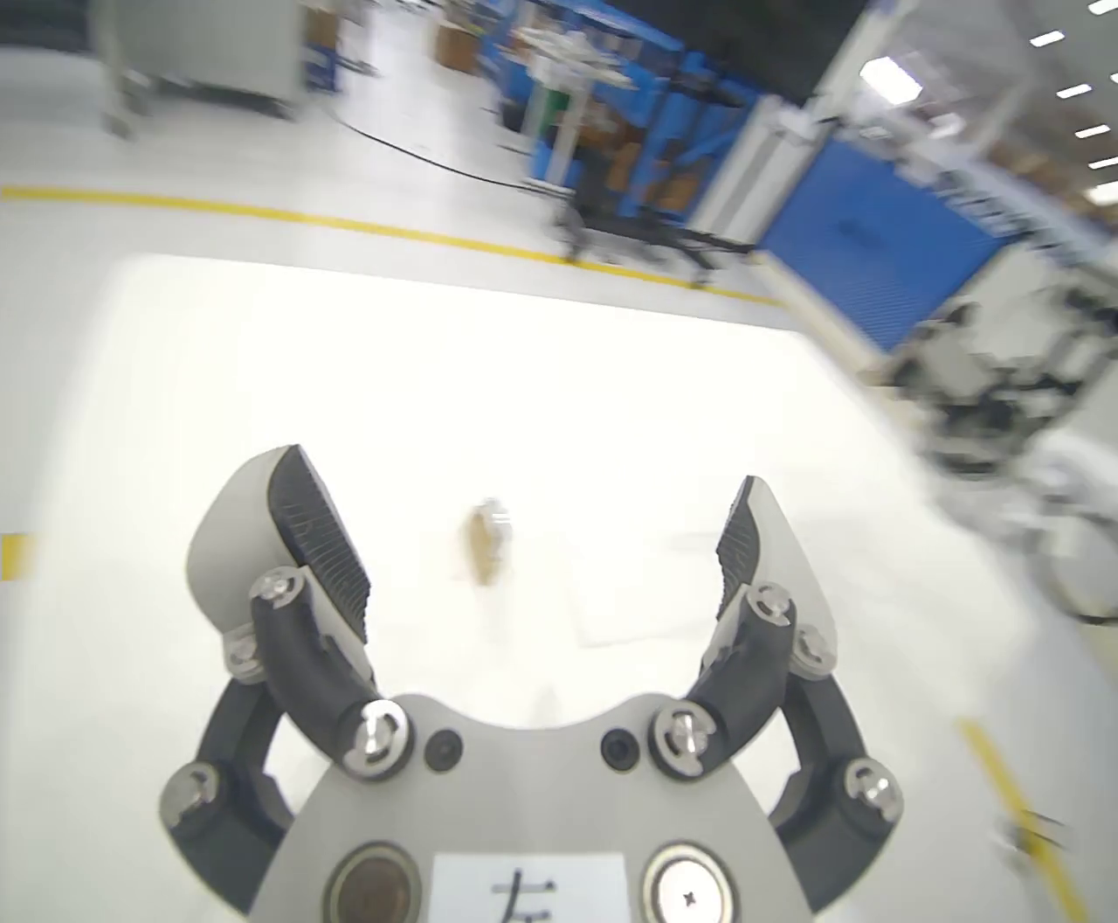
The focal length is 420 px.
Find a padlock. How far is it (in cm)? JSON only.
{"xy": [485, 544], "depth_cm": 27.2}
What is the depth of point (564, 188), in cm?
281.4
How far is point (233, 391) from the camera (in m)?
0.298
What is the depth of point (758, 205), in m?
2.974
